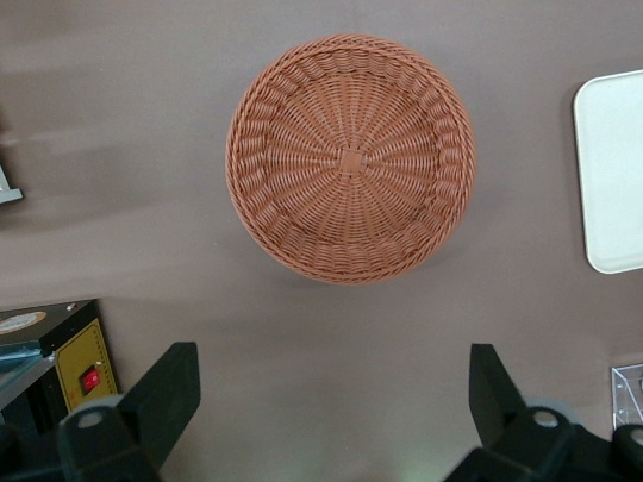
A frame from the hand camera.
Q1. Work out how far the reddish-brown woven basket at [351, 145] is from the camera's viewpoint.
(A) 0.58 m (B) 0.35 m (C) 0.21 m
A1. (A)

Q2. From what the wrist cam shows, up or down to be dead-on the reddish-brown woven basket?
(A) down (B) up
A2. (B)

